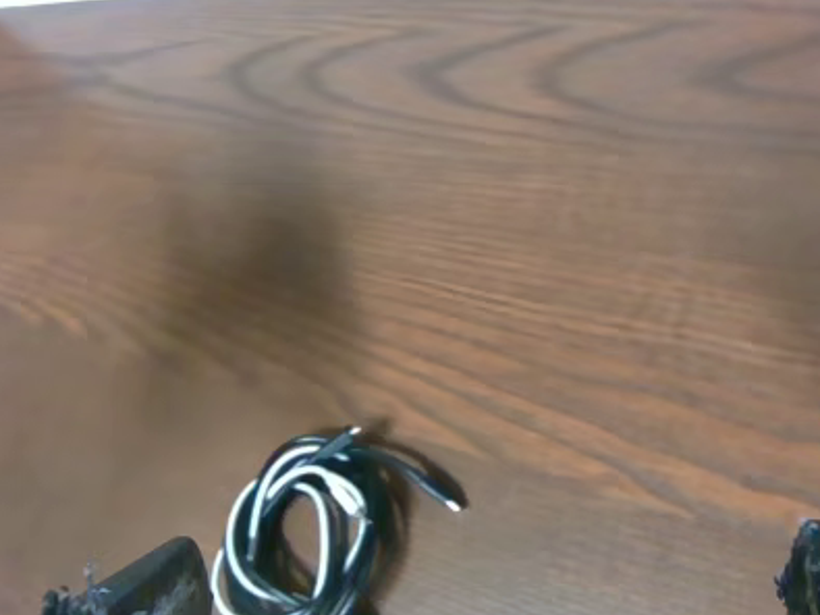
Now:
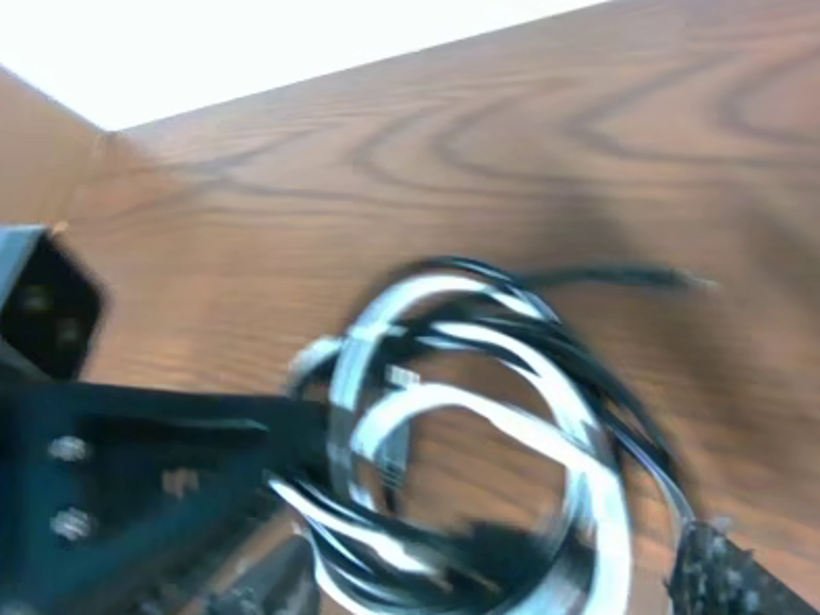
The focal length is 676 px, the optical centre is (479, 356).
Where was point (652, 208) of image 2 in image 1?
[475, 150]
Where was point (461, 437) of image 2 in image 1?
[289, 329]
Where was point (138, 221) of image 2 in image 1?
[5, 107]
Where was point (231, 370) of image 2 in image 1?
[86, 259]
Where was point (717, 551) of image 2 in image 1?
on the gripper
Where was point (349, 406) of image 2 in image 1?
moved
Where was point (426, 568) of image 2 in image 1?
moved
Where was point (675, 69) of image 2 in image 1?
[514, 34]
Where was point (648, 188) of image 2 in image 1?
[475, 132]
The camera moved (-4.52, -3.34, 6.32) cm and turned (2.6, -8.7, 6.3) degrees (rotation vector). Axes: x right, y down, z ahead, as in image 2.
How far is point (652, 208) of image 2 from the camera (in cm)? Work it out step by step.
Match in image 1: (475, 150)
Lens distortion: small
Corrected for the turn = (475, 150) rotated by (-2.6, 8.7, -6.3) degrees = (557, 178)
Shift in x = 557 - 652 = -95 px
Pixels from centre = 557 - 479 = 78 px
Depth = (focal length * move right - pixels from centre * move ahead) / shift = (676 * (-4.52) - 78 * 6.32) / (-95) = (-3055.52 - 492.96) / (-95) = -3548.48 / (-95) = 37.4 cm
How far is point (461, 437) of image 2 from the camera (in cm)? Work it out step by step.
Match in image 1: (289, 329)
Lens distortion: small
Corrected for the turn = (289, 329) rotated by (-2.6, 8.7, -6.3) degrees = (396, 375)
Shift in x = 396 - 461 = -65 px
Pixels from centre = 396 - 479 = -83 px
Depth = (focal length * move right - pixels from centre * move ahead) / shift = (676 * (-4.52) - (-83) * 6.32) / (-65) = (-3055.52 - (-524.56)) / (-65) = -2530.96 / (-65) = 38.9 cm
